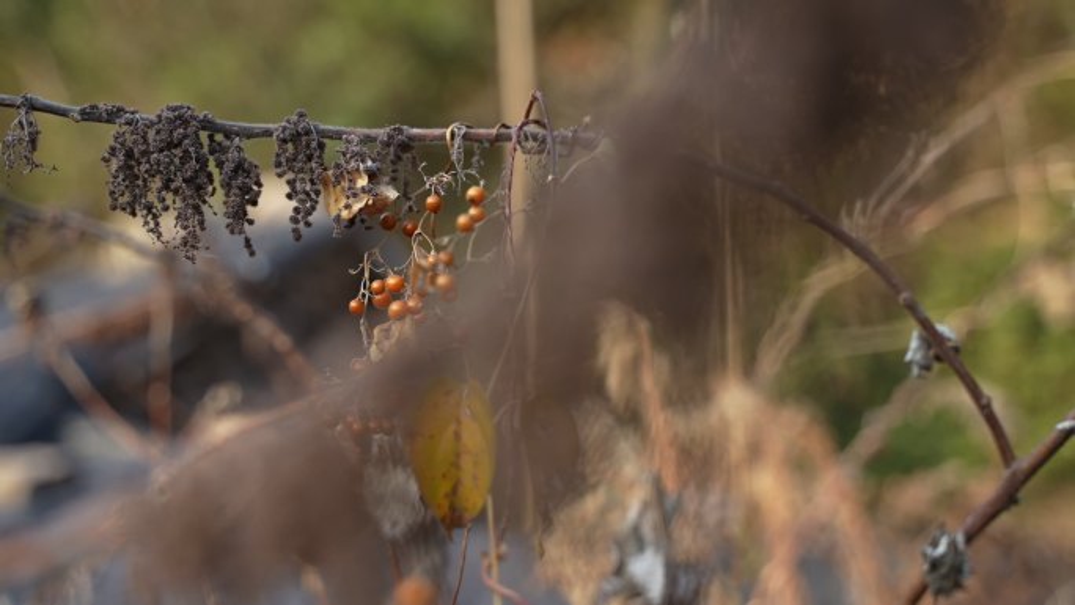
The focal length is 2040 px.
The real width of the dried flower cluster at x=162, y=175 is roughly 3.8 cm.
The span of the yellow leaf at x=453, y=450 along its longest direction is 5.8 cm.
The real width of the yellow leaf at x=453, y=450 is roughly 3.3 cm.
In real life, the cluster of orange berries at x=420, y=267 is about 6.8 cm long.
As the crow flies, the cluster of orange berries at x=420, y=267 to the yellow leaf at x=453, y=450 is 7.3 cm.
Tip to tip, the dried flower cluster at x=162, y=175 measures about 5.7 cm.
